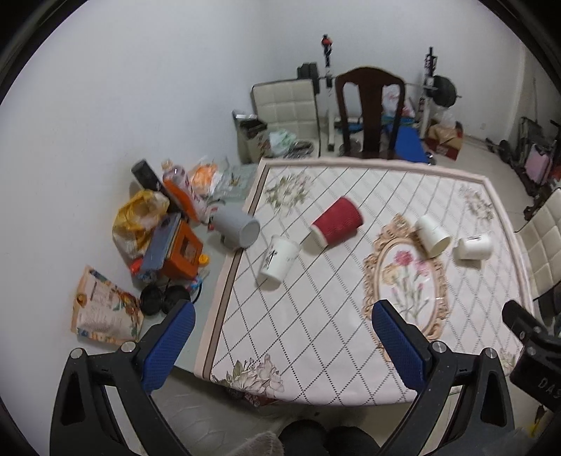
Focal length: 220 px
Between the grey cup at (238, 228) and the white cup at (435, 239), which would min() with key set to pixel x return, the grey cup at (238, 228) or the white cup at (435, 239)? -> the grey cup
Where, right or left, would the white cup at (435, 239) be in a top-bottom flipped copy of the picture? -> right
